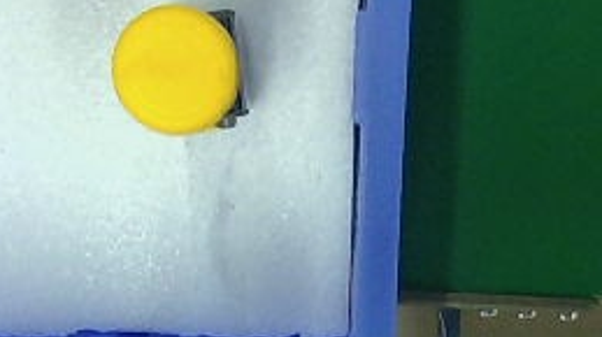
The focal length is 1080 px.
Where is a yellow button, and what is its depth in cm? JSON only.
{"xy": [173, 52], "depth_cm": 32.2}
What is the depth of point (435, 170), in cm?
36.6
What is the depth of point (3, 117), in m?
0.40
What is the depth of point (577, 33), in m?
0.36
